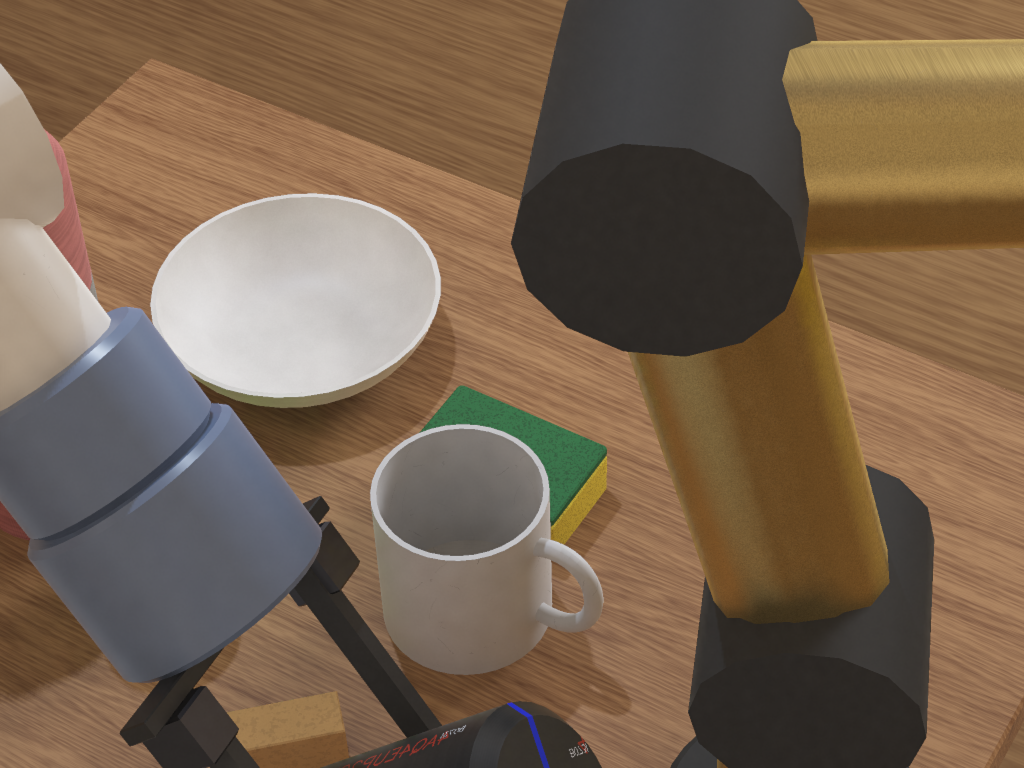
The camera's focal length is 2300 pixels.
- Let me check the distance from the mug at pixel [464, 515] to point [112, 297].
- Somewhere around 0.30 m.
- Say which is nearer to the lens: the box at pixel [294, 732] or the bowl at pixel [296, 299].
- The box is in front.
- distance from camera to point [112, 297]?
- The camera is 1.41 m from point [112, 297].
